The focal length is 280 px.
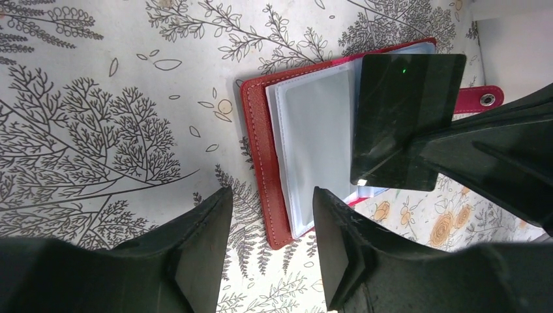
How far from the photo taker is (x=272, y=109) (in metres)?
0.142

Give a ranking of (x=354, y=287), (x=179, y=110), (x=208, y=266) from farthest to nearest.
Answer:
(x=179, y=110)
(x=208, y=266)
(x=354, y=287)

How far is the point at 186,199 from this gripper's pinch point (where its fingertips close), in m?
0.045

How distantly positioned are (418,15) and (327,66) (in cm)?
9.0

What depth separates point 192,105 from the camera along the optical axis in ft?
0.428

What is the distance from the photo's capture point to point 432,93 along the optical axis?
158 millimetres

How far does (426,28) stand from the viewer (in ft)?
0.656

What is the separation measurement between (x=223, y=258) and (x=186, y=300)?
41 millimetres

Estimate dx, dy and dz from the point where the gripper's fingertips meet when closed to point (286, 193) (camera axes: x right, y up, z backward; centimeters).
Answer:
(0.7, -0.1, -1.4)

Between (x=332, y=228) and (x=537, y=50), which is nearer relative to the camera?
(x=332, y=228)

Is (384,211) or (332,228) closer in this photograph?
(332,228)

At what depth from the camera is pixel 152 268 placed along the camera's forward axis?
0.048m

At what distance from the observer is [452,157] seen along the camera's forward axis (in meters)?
0.163

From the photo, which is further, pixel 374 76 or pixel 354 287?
pixel 374 76

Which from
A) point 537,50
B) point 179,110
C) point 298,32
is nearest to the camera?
point 179,110

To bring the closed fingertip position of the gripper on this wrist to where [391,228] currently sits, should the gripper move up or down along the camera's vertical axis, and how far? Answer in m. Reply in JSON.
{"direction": "down", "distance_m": 0.042}

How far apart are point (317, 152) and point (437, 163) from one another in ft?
0.241

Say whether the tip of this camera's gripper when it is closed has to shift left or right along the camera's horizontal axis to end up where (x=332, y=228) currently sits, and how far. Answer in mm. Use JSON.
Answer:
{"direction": "right", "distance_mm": 20}

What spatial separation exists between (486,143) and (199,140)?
0.155 m

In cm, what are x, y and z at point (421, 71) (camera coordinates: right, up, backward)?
(8.0, 4.9, -15.4)

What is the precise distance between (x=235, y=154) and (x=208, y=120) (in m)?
0.023

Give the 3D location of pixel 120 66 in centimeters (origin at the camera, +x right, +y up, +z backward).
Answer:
(-6.3, 3.8, -11.2)

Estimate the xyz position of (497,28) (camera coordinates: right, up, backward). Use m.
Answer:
(0.187, 0.112, -0.236)

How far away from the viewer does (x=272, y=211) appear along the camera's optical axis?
167 millimetres

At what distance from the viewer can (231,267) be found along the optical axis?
0.167 meters

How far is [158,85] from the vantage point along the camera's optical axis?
121mm

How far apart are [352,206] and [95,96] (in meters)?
0.174
